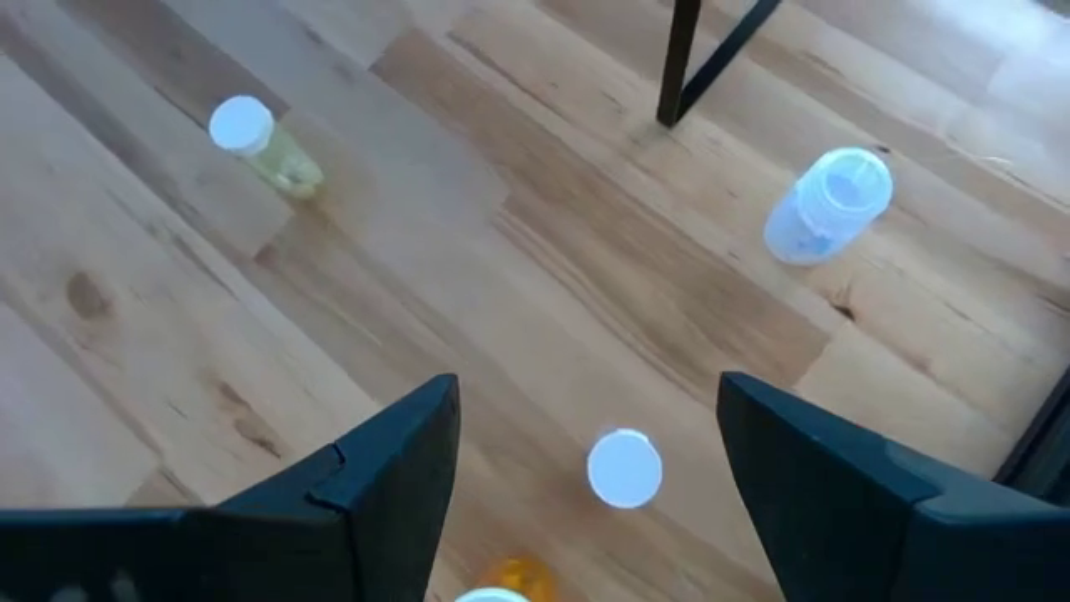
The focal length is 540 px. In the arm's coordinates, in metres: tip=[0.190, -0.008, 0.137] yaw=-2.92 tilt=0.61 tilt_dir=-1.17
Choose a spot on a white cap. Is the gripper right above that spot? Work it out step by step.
White cap: pixel (622, 460)
Where the gripper would land: (609, 416)
Offset right in the image ≈ 0.005 m
Offset up in the image ≈ -0.017 m
Image right, in the arm's axes = (cos(yaw), sin(yaw)) = (cos(-2.92), sin(-2.92)) = (-0.976, -0.220)
Image up, in the arm's axes = (-sin(yaw), cos(yaw)) = (0.220, -0.976)
Move = offset right × image right + offset up × image up = 0.005 × (-0.976, -0.220) + (-0.017) × (0.220, -0.976) = (-0.009, 0.015) m
New position = tip + move = (0.190, -0.008) + (-0.009, 0.015) = (0.181, 0.007) m
Distance to move = √((-0.009)² + 0.015²) = 0.017 m
Lined up (within 0.02 m)? 0.017 < 0.02, so yes
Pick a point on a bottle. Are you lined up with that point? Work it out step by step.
Bottle: pixel (246, 132)
Where the gripper would land: (609, 416)
Offset right in the image ≈ -0.156 m
Offset up in the image ≈ 0.121 m
Image right, in the arm's axes = (cos(yaw), sin(yaw)) = (cos(-2.92), sin(-2.92)) = (-0.976, -0.220)
Image up, in the arm's axes = (-sin(yaw), cos(yaw)) = (0.220, -0.976)
Move = offset right × image right + offset up × image up = -0.156 × (-0.976, -0.220) + 0.121 × (0.220, -0.976) = (0.179, -0.084) m
New position = tip + move = (0.190, -0.008) + (0.179, -0.084) = (0.369, -0.092) m
Distance to move = √(0.179² + (-0.084)²) = 0.198 m
Lined up (within 0.02 m)? 0.198 ≥ 0.02, so no
